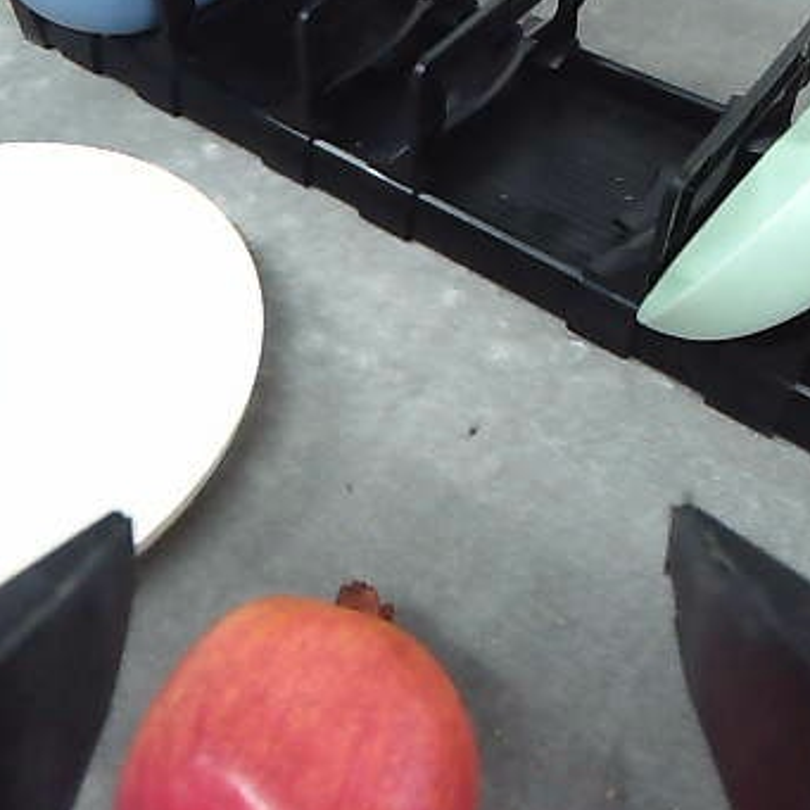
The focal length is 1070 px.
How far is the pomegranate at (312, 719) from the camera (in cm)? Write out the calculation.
Physical span ~ 7.0 cm
Endpoints: (143, 719), (469, 719)
Span in the image = 469 - 143 = 326 px
Depth = focal length * physical span / span in the image = 1070 * 7.0 / 326 = 23.0 cm
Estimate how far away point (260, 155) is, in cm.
42.6
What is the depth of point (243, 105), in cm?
41.6
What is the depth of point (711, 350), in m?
0.33
